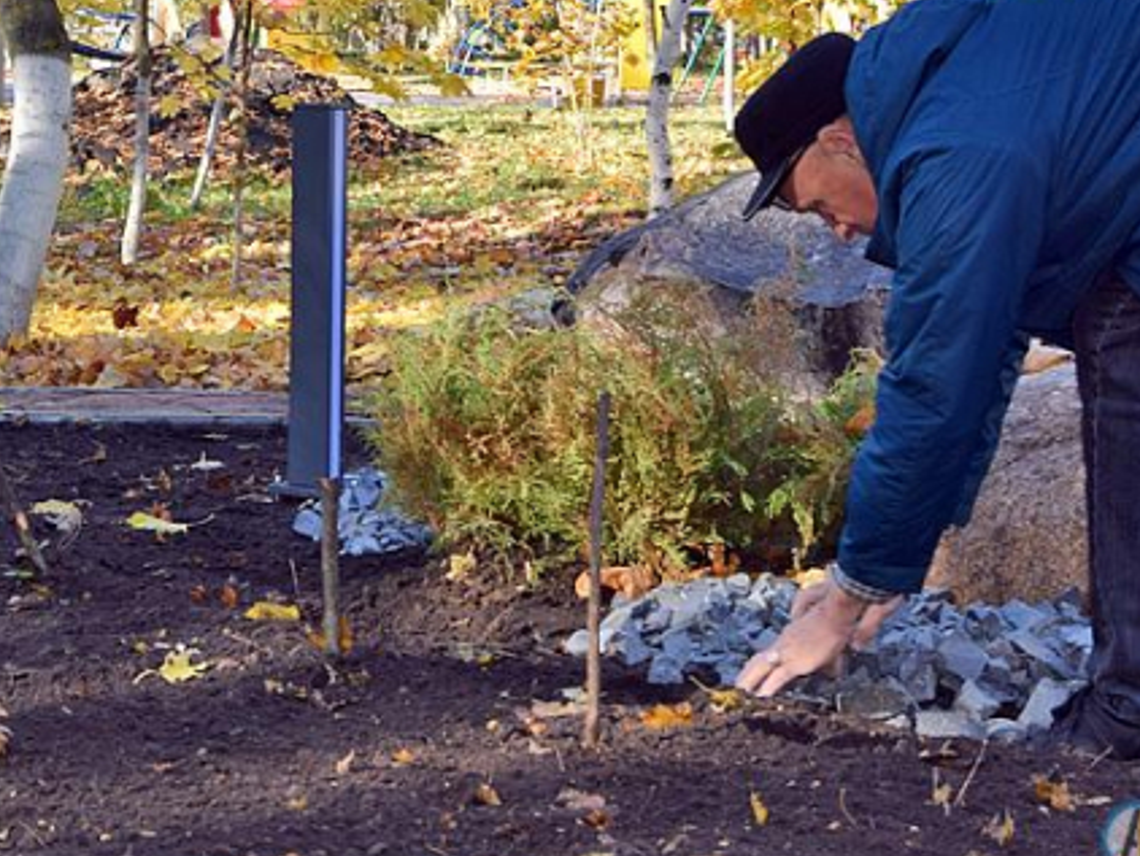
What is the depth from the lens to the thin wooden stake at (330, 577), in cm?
373.0
